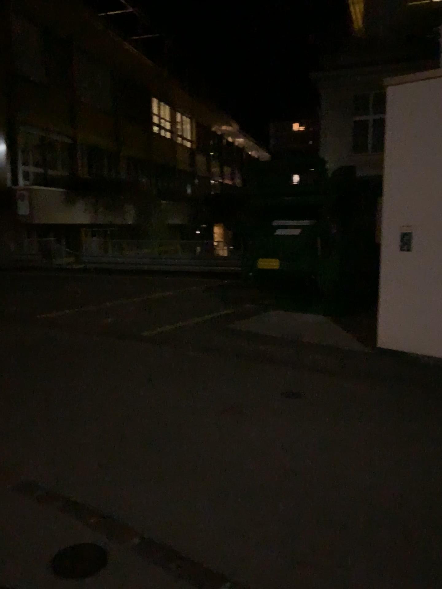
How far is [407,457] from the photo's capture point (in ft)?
11.6

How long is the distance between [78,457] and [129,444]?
390 millimetres

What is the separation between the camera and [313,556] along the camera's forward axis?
244 centimetres

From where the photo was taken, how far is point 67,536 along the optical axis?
8.34 feet

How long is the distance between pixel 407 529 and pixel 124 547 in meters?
1.52

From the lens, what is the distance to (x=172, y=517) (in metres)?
2.73

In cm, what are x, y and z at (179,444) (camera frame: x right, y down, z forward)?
(-30, 117, 368)

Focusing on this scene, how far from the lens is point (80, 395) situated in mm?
4684

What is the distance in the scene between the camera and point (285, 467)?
11.0 ft

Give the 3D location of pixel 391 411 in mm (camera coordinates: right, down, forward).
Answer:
(1550, 1121, 4445)

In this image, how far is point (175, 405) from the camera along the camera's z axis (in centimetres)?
450

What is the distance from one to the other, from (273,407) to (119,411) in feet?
4.55

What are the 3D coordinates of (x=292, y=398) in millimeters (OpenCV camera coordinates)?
(700, 1066, 4758)

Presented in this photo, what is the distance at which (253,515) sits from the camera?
277cm

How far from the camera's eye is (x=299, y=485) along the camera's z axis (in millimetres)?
3109
